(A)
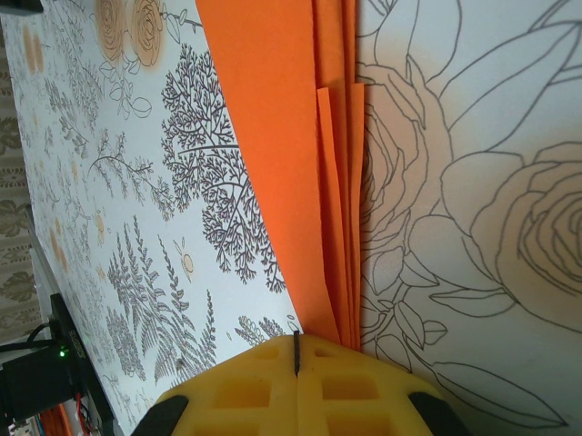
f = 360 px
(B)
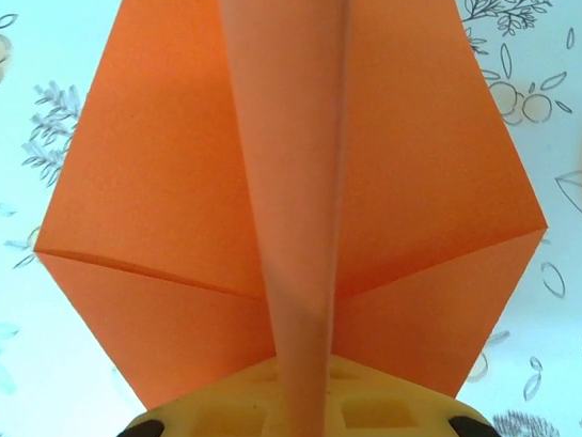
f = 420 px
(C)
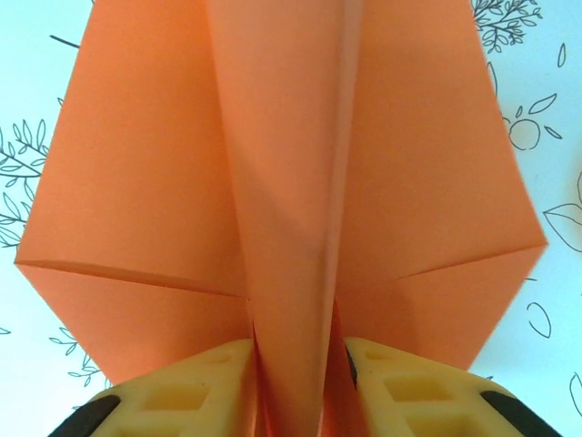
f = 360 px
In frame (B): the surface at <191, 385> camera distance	90mm.
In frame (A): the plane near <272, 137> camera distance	84mm.
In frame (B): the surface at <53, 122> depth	124mm.
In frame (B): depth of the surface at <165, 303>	82mm.
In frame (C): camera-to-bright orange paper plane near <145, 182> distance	81mm.
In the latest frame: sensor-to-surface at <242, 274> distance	82mm.
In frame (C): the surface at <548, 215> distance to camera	93mm.
